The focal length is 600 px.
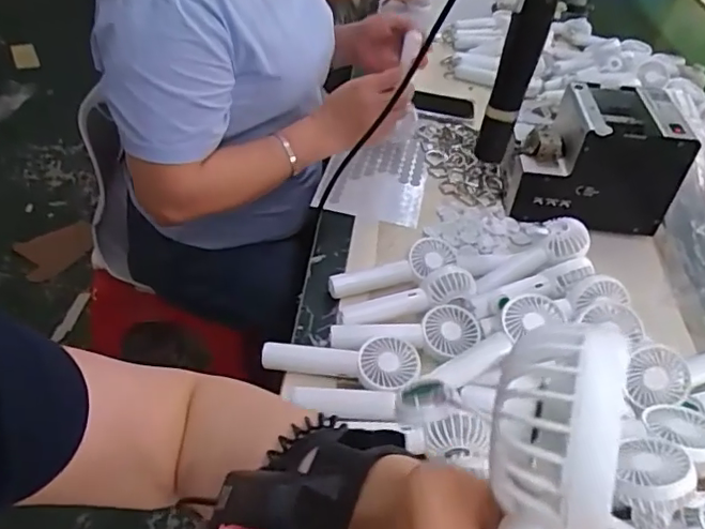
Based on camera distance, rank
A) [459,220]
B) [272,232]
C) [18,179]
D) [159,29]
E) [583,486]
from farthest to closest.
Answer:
[18,179] > [272,232] > [459,220] > [159,29] > [583,486]

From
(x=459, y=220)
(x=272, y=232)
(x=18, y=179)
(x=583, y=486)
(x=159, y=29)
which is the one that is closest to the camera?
(x=583, y=486)

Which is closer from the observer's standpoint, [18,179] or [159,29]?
[159,29]

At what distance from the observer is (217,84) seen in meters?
0.64

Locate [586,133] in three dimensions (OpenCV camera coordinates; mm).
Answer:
(269, -152, 707)

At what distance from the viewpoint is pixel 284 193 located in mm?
857

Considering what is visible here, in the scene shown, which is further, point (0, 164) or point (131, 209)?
point (0, 164)

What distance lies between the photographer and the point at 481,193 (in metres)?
0.82

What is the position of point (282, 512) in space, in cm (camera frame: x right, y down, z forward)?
(-2.7, 9.4, 23.2)

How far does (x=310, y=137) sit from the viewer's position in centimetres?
74.0

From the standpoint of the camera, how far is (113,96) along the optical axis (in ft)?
1.97

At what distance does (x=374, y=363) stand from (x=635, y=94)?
499 millimetres

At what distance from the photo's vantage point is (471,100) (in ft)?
3.45

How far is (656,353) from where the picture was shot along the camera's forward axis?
535 mm

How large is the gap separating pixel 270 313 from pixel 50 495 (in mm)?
555

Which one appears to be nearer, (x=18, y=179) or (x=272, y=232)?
(x=272, y=232)

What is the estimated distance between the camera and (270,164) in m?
0.70

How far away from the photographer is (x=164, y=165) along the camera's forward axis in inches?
25.03

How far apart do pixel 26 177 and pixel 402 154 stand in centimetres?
144.0

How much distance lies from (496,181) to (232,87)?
0.38 meters

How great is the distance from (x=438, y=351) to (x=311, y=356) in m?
0.12

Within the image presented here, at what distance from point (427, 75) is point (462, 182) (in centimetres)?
36.5

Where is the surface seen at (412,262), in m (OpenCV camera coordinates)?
(0.065, -0.002, 0.663)
